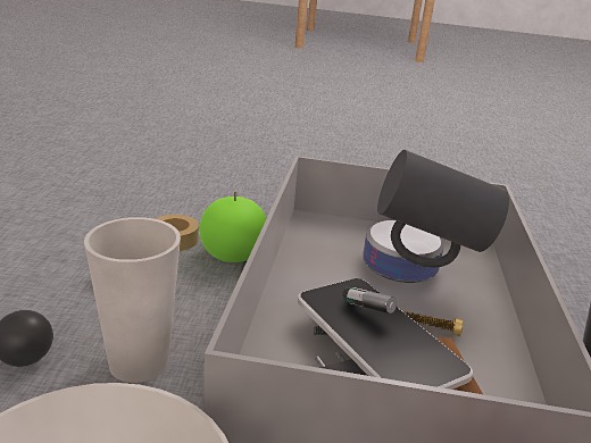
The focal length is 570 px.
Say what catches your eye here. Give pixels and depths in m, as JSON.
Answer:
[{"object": "ball", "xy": [22, 337], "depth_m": 0.427}, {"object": "battery", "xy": [369, 299], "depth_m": 0.477}, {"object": "can", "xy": [392, 261], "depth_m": 0.586}, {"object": "bolt", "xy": [439, 323], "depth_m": 0.521}]

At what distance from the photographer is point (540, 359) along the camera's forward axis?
478 millimetres

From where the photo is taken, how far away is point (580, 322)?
56.3 cm

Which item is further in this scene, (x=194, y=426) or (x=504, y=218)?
(x=504, y=218)

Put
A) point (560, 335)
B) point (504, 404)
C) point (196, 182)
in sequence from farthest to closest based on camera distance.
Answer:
point (196, 182) > point (560, 335) > point (504, 404)

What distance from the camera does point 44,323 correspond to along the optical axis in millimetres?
444

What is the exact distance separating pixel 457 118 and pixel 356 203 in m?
0.59

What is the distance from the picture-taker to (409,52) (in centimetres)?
189.4

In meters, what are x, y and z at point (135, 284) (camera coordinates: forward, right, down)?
(0.394, -0.109, 0.043)

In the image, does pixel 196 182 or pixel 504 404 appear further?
pixel 196 182

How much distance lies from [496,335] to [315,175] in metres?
0.29

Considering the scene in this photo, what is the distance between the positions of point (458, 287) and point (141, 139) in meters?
0.57

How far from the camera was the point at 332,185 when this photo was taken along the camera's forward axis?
27.91 inches

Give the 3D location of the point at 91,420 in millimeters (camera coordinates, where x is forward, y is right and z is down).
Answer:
(374, -132, 129)

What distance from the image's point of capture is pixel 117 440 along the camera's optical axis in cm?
37.3

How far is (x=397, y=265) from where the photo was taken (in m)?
0.58

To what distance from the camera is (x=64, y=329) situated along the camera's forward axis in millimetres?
492

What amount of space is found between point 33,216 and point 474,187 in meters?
0.49
